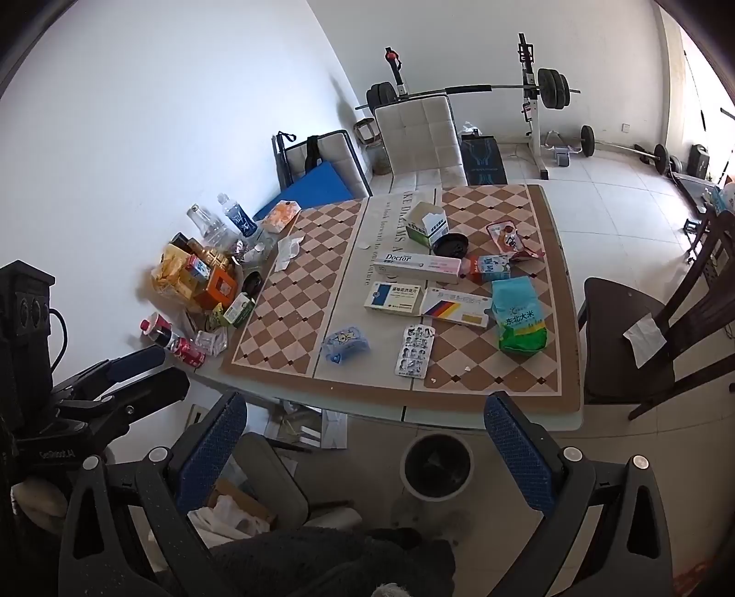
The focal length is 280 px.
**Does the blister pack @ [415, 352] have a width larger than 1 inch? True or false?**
true

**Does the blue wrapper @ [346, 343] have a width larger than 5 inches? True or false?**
false

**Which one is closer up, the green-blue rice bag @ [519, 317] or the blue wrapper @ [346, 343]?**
Looks like the green-blue rice bag.

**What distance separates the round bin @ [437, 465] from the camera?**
It's 92.4 centimeters away.

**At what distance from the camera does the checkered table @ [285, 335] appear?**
Roughly 68.8 centimeters.

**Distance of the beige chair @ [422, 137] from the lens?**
Maybe 124.9 centimeters.

